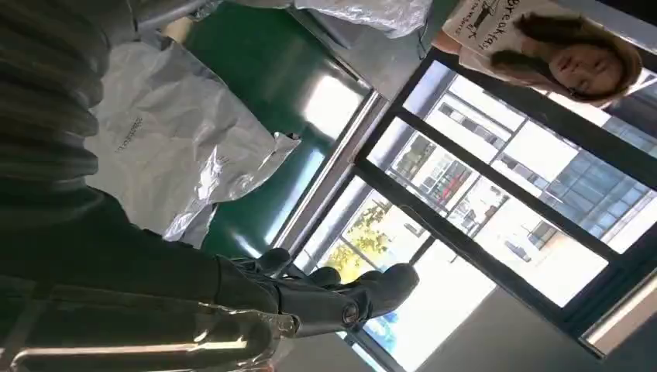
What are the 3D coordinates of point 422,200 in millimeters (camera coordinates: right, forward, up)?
(820, 2934, -103)

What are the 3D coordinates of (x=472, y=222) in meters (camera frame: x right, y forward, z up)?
(1.186, 2.752, -0.276)

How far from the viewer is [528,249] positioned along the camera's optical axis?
2559 millimetres

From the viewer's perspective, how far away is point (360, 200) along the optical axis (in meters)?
3.213

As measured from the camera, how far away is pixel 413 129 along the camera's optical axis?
2.976m

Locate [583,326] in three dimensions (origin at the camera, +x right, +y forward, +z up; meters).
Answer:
(1.804, 2.355, -0.982)

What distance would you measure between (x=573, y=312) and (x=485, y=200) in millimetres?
997

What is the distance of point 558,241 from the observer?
8.106 feet

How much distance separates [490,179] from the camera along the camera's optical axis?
8.708ft

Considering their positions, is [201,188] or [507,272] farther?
[507,272]

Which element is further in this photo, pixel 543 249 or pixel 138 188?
pixel 543 249

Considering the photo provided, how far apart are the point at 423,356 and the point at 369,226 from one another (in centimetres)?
121.8

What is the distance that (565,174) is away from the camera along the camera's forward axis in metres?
2.533

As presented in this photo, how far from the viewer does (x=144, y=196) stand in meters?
0.387

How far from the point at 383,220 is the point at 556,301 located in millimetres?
1460

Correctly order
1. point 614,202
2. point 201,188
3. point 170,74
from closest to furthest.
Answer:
point 170,74 < point 201,188 < point 614,202

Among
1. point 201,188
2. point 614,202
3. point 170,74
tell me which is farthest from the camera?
point 614,202

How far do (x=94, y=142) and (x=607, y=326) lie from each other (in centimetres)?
314.7

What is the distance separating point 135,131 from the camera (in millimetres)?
337

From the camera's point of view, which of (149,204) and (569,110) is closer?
(149,204)

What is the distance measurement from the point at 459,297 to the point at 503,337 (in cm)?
41.9

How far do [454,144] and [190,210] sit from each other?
2674 millimetres

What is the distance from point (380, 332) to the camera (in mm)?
3114
